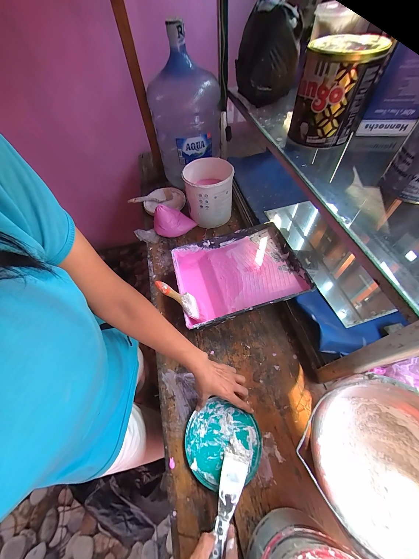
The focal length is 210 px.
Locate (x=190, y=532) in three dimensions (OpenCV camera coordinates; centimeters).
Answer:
(-3.6, 46.6, 37.9)

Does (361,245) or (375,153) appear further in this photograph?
(375,153)

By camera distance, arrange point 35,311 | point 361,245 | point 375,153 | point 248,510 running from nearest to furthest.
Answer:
point 35,311, point 361,245, point 248,510, point 375,153

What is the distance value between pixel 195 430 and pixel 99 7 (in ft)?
3.921

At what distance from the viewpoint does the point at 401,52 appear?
396mm

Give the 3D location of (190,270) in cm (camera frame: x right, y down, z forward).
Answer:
(-6.5, -3.2, 70.3)

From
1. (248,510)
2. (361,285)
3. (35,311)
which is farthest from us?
(361,285)

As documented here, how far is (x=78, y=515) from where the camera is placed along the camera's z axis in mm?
911

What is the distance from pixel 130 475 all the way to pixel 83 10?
60.17 inches

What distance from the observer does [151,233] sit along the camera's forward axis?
808 millimetres

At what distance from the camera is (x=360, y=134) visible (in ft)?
1.668

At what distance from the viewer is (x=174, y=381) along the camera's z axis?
0.524m

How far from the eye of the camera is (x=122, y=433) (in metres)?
0.460

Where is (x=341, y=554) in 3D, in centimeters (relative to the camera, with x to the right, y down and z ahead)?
(15.8, 33.0, 24.6)

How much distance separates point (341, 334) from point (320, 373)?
11.0 centimetres

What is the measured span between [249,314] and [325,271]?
591mm

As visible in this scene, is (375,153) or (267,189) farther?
(267,189)

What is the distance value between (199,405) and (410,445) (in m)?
0.403

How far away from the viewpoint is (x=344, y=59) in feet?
1.193

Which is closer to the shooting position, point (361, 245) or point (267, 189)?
point (361, 245)

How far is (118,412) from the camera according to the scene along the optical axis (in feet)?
1.449

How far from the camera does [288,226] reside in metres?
1.255

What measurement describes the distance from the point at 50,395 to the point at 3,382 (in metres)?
0.043
